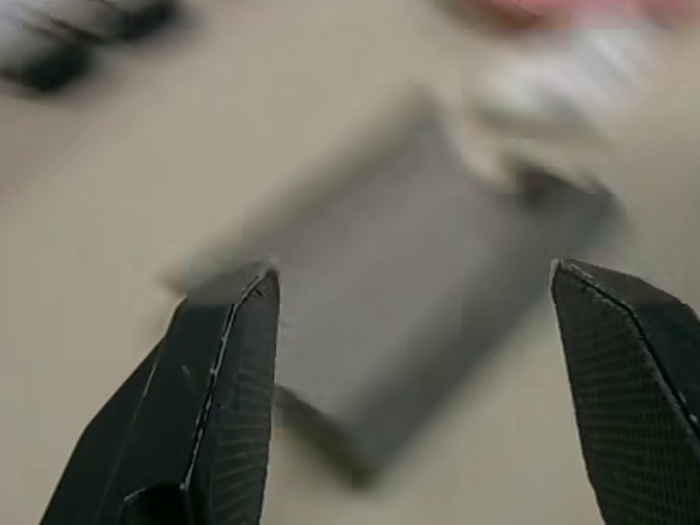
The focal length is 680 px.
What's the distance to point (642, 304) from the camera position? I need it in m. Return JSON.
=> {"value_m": 0.077}
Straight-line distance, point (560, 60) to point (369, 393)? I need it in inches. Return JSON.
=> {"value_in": 8.8}
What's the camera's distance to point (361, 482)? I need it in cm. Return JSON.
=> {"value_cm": 24.2}
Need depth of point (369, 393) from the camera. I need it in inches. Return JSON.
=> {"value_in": 8.8}
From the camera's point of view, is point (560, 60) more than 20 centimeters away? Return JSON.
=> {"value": true}
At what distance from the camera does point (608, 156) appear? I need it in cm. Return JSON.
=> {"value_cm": 32.6}
